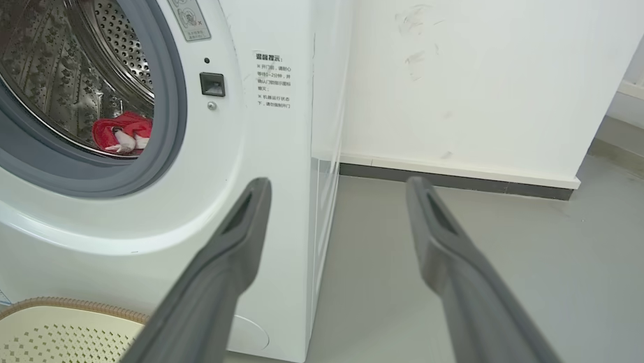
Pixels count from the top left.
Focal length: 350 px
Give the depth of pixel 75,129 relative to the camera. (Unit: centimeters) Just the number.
63.7
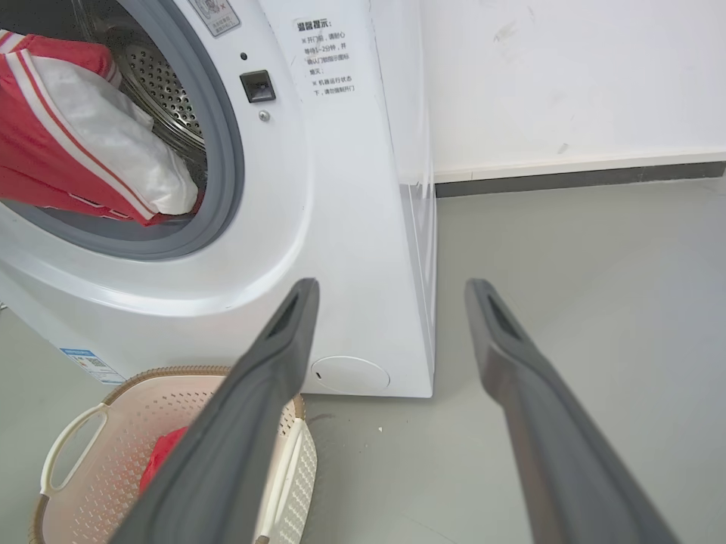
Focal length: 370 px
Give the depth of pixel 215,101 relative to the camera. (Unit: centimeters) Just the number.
30.0
